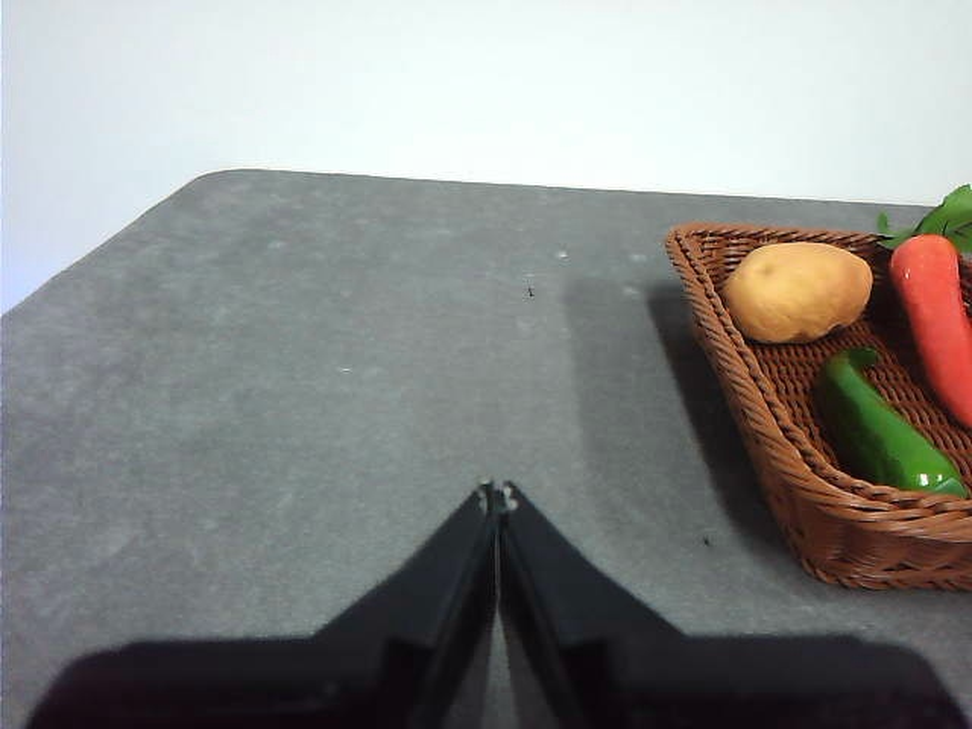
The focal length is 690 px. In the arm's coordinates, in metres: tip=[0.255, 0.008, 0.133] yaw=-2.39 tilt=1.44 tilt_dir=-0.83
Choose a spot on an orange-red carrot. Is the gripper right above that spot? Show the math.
Orange-red carrot: at (939, 321)
Spot straight below the gripper: below the picture
Gap right in the picture ≈ 0.255 m
Gap up in the picture ≈ 0.256 m
Picture right, in the arm's axes = (cos(yaw), sin(yaw)) = (cos(-2.39), sin(-2.39)) = (-0.731, -0.683)
Picture up, in the arm's axes = (-sin(yaw), cos(yaw)) = (0.683, -0.731)
Move = gap right × picture right + gap up × picture up = 0.255 × (-0.731, -0.683) + 0.256 × (0.683, -0.731) = (-0.012, -0.361) m
Goal = tip + move = (0.255, 0.008) + (-0.012, -0.361) = (0.243, -0.353) m
Distance to move = √((-0.012)² + (-0.361)²) = 0.361 m
Lined up (within 0.02 m)? 0.361 ≥ 0.02, so no
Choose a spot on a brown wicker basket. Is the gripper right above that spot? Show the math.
Brown wicker basket: at (852, 526)
Spot straight below the gripper: below the picture
Gap right in the picture ≈ 0.127 m
Gap up in the picture ≈ 0.082 m
Picture right, in the arm's axes = (cos(yaw), sin(yaw)) = (cos(-2.39), sin(-2.39)) = (-0.731, -0.683)
Picture up, in the arm's axes = (-sin(yaw), cos(yaw)) = (0.683, -0.731)
Move = gap right × picture right + gap up × picture up = 0.127 × (-0.731, -0.683) + 0.082 × (0.683, -0.731) = (-0.037, -0.147) m
Goal = tip + move = (0.255, 0.008) + (-0.037, -0.147) = (0.218, -0.139) m
Distance to move = √((-0.037)² + (-0.147)²) = 0.152 m
Lined up (within 0.02 m)? 0.152 ≥ 0.02, so no
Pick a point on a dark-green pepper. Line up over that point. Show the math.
Dark-green pepper: at (877, 429)
Spot straight below the gripper: below the picture
Gap right in the picture ≈ 0.176 m
Gap up in the picture ≈ 0.159 m
Picture right, in the arm's axes = (cos(yaw), sin(yaw)) = (cos(-2.39), sin(-2.39)) = (-0.731, -0.683)
Picture up, in the arm's axes = (-sin(yaw), cos(yaw)) = (0.683, -0.731)
Move = gap right × picture right + gap up × picture up = 0.176 × (-0.731, -0.683) + 0.159 × (0.683, -0.731) = (-0.020, -0.236) m
Goal = tip + move = (0.255, 0.008) + (-0.020, -0.236) = (0.235, -0.228) m
Distance to move = √((-0.020)² + (-0.236)²) = 0.237 m
Lined up to begin with (within 0.02 m)? 0.237 ≥ 0.02, so no
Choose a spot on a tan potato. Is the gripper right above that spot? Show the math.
Tan potato: at (796, 289)
Spot straight below the gripper: below the picture
Gap right in the picture ≈ 0.178 m
Gap up in the picture ≈ 0.276 m
Picture right, in the arm's axes = (cos(yaw), sin(yaw)) = (cos(-2.39), sin(-2.39)) = (-0.731, -0.683)
Picture up, in the arm's axes = (-sin(yaw), cos(yaw)) = (0.683, -0.731)
Move = gap right × picture right + gap up × picture up = 0.178 × (-0.731, -0.683) + 0.276 × (0.683, -0.731) = (0.058, -0.323) m
Goal = tip + move = (0.255, 0.008) + (0.058, -0.323) = (0.313, -0.315) m
Distance to move = √(0.058² + (-0.323)²) = 0.328 m
Lined up (within 0.02 m)? 0.328 ≥ 0.02, so no
